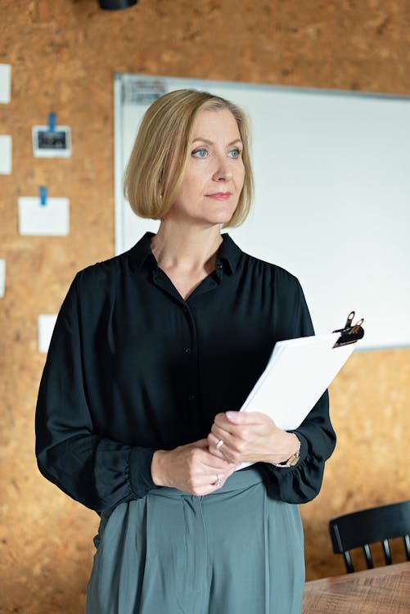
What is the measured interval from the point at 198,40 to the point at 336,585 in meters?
2.08

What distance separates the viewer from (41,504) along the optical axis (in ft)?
9.05

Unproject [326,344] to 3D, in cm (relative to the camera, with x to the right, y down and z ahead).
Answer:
(18, 6, 106)

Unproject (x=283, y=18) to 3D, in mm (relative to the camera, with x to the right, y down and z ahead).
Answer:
(329, -1208, 2926)

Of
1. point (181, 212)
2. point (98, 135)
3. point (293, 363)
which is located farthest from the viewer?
point (98, 135)

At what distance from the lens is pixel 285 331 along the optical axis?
1273 millimetres

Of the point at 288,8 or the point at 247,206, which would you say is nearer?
the point at 247,206

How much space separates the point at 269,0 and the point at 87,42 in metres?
0.80

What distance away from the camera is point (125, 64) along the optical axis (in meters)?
2.71

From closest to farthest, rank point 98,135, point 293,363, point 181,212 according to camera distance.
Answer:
point 293,363
point 181,212
point 98,135

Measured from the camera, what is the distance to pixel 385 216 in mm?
3145

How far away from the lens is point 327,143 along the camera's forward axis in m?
3.02

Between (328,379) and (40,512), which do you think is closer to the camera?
(328,379)

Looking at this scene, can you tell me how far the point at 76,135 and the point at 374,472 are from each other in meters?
1.99

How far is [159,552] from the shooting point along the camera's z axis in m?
1.17

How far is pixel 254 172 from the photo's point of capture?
9.61 ft

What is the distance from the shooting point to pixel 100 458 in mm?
1166

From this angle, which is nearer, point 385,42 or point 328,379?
point 328,379

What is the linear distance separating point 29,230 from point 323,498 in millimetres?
1733

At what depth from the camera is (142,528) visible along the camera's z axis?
119 cm

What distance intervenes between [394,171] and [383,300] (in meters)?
0.58

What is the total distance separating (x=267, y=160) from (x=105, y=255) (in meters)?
0.79

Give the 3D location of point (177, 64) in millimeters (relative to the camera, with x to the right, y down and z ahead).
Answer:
(-107, -965, 2777)
